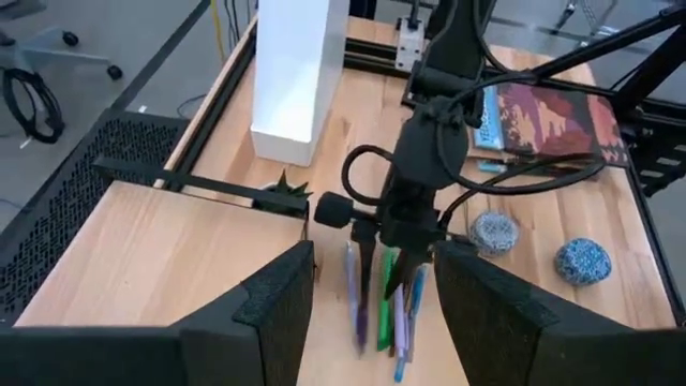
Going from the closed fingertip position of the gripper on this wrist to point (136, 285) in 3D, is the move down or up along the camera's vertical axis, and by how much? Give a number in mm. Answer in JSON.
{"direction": "down", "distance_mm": 56}

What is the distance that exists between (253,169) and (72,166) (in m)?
0.564

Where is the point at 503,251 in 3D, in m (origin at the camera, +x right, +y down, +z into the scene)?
(0.219, 0.077, 0.483)

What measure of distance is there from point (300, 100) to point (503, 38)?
2266mm

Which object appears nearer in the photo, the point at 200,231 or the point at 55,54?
the point at 200,231

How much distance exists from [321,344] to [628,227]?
1.753ft

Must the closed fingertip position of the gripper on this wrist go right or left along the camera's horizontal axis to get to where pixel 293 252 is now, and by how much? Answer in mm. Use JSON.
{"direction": "left", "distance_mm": 25}

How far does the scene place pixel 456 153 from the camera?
294 mm

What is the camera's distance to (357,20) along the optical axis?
0.804m

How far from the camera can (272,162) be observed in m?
0.559

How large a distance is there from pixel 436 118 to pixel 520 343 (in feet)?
0.824

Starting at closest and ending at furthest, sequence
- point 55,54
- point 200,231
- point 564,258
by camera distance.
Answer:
point 200,231, point 564,258, point 55,54

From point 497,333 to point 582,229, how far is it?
596 mm

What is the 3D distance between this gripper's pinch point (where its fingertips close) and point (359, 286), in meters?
0.362

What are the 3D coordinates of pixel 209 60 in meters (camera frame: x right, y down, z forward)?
(-0.739, -0.737, 1.871)

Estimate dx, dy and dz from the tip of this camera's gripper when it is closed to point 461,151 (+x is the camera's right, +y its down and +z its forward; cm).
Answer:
(8.8, -5.7, 18.5)

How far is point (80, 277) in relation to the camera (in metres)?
0.288

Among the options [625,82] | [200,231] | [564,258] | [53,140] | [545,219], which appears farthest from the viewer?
[53,140]

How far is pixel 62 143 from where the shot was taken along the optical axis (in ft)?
4.910

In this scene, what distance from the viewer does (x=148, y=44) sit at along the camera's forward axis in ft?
6.230

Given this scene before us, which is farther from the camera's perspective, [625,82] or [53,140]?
[53,140]

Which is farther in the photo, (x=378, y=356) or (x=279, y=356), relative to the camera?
(x=378, y=356)

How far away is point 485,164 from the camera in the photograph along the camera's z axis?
23.70 inches

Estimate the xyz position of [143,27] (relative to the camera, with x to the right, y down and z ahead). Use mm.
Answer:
(-1166, -972, 1974)

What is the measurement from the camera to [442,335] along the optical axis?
43.8cm

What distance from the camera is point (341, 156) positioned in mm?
585

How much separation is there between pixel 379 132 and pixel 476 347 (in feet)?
1.854
